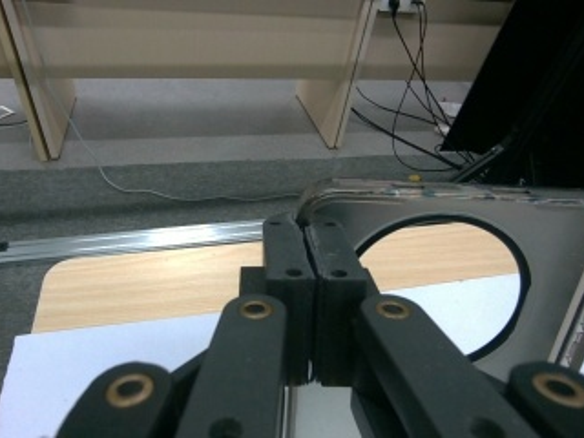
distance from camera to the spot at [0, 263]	1129 millimetres
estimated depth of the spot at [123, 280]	376 millimetres
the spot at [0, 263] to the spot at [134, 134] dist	813 millimetres
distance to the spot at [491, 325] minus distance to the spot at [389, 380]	312 millimetres
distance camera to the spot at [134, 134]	1734 millimetres
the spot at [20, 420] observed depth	252 millimetres
